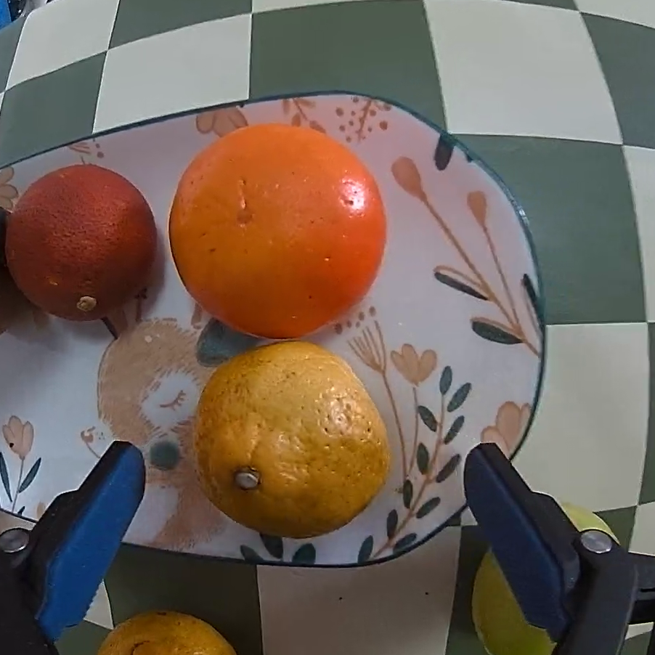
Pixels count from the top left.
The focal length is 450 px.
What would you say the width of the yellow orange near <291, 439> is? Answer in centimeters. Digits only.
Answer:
4.9
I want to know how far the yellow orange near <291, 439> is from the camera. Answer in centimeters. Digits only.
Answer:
10.0
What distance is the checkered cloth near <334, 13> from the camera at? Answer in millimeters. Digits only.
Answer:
164
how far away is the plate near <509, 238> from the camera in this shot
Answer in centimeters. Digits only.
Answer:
12.4
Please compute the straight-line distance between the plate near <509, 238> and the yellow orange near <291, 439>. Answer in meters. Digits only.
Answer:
0.087
